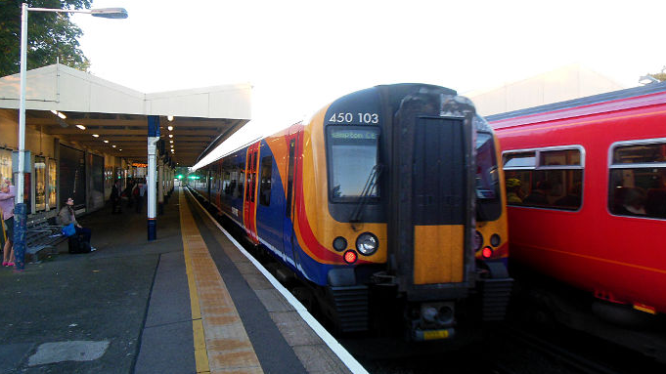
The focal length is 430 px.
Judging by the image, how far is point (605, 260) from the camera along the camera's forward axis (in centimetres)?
476

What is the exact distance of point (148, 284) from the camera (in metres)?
6.99

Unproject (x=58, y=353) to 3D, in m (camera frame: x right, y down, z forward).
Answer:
(-2.73, 1.65, 4.23)

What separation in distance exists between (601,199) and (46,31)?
18.2 metres

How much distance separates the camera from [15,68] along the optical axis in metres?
14.6

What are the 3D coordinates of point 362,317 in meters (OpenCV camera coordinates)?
(0.28, 1.26, 4.13)

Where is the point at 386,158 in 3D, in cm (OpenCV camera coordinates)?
(57, -30, 452)

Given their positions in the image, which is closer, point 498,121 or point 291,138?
point 291,138

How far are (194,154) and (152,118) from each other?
67.3 ft

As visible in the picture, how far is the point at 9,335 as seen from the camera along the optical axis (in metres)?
4.71

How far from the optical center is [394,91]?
179 inches

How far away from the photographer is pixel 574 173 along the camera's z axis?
5.28 metres

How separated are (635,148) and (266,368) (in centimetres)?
437

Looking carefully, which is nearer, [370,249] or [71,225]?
[370,249]

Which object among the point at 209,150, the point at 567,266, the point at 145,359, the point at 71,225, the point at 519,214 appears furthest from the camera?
the point at 209,150

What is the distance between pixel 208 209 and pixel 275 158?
776 inches

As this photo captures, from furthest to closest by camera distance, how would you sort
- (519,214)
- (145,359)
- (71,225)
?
(71,225)
(519,214)
(145,359)

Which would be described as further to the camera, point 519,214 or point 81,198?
point 81,198

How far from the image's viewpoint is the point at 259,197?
7.89 m

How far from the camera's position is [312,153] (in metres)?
4.67

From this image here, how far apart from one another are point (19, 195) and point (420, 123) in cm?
794

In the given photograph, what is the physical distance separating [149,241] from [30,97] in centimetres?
461

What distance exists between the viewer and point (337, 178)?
450 cm
